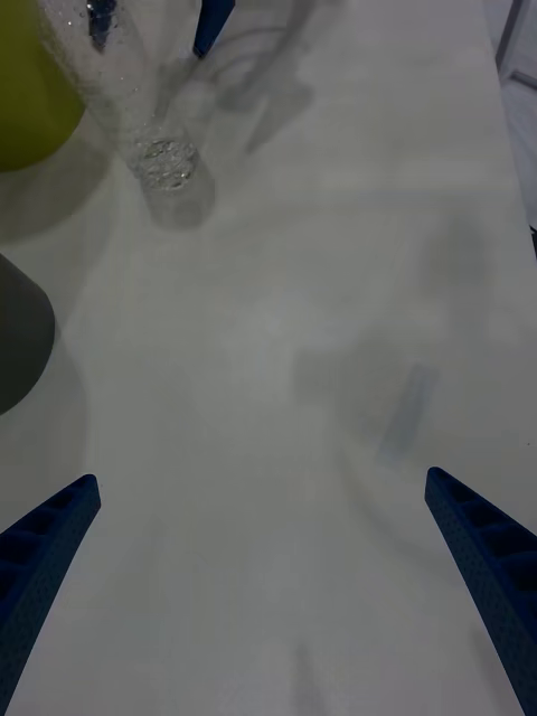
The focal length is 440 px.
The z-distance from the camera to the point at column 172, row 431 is 14.3 in.
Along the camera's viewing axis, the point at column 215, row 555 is 12.8 in out.
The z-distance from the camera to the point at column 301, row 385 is 13.8 in.
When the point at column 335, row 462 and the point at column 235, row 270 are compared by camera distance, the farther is the point at column 235, row 270.
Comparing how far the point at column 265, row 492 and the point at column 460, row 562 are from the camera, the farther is the point at column 265, row 492.
